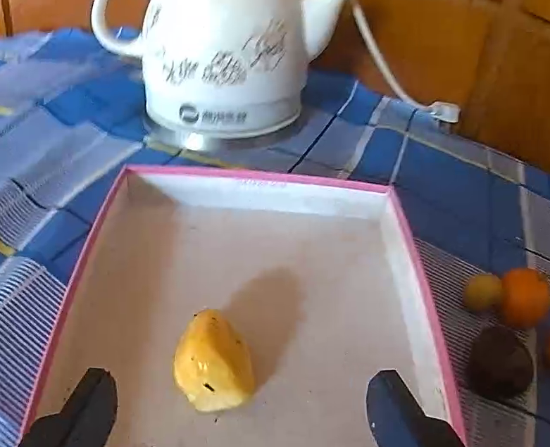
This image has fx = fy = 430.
[request] Between the pink-rimmed tray @ [427, 304] and the white electric kettle @ [223, 51], what's the distance? Reply in plain English.
[reply] 231 millimeters
[request] Of the white electric kettle @ [223, 51] and the pink-rimmed tray @ [427, 304], which has the smaller depth? Reply in plain English.
[reply] It's the pink-rimmed tray.
[request] What's the camera's distance to the surface at [417, 203]? Reply in plain English.
[reply] I'd say 338 millimeters.
[request] What's the range from the camera to the surface at [272, 139]? Reply in plain English.
[reply] It's roughly 381 millimeters from the lens.
[request] Of the surface at [465, 297] and the surface at [350, 400], which is a longer way from the camera? Reply in plain English.
[reply] the surface at [465, 297]
[request] How long would a straight line from the surface at [350, 400] to the surface at [417, 203] be? Reply in plain English.
[reply] About 188 millimeters.
